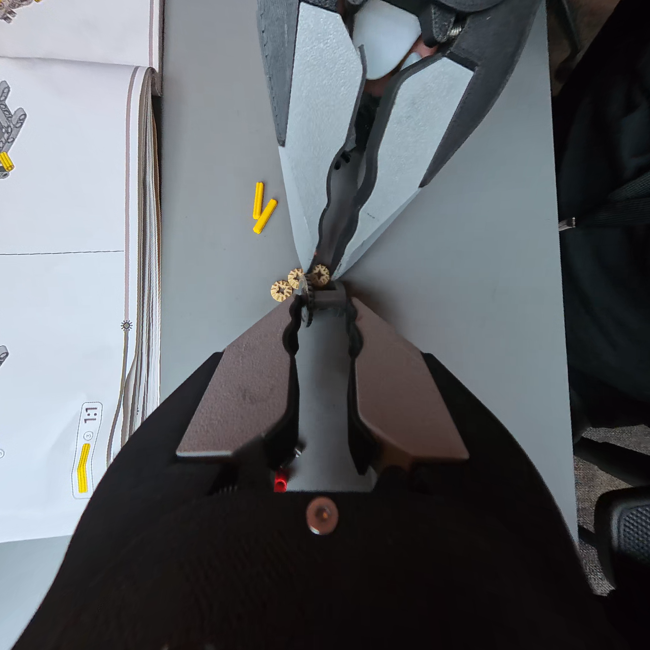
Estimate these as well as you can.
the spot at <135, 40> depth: 17.3 centimeters
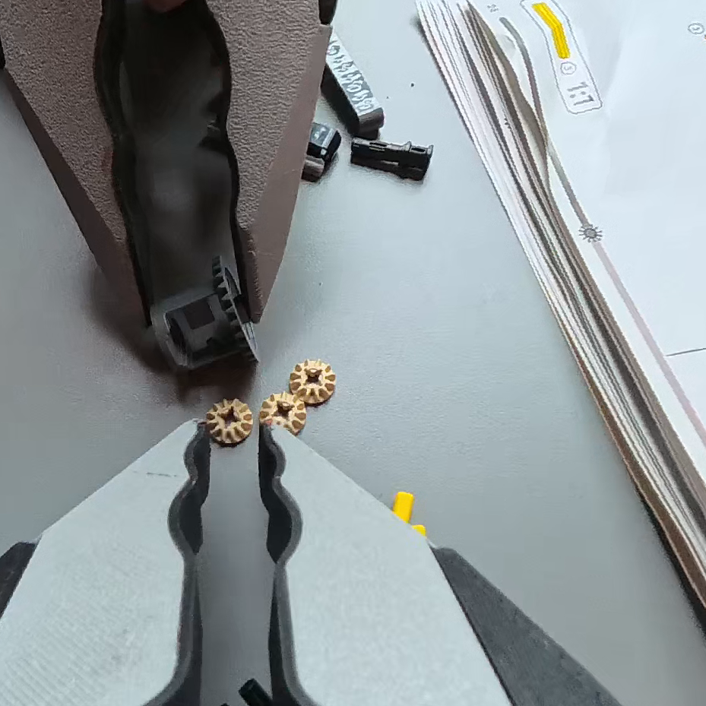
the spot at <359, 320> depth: 18.5 centimeters
